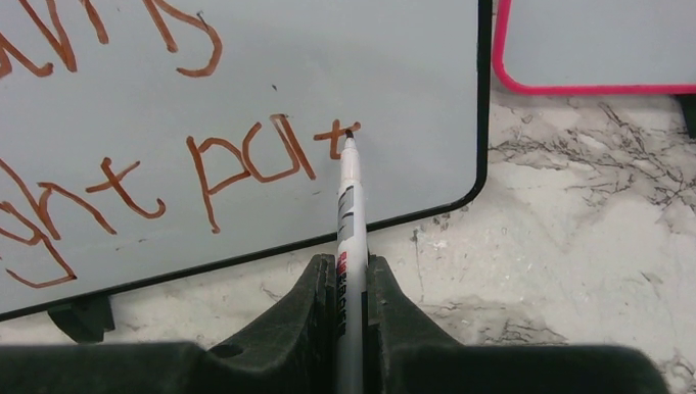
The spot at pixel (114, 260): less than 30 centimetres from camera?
yes

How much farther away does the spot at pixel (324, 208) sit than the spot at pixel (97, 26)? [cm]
The difference in camera distance, the spot at pixel (324, 208) minus the spot at pixel (97, 26), is 7.2 centimetres.

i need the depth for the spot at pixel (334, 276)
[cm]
The camera depth at the spot at pixel (334, 276) is 13.2 centimetres.

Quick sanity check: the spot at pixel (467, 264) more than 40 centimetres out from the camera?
no

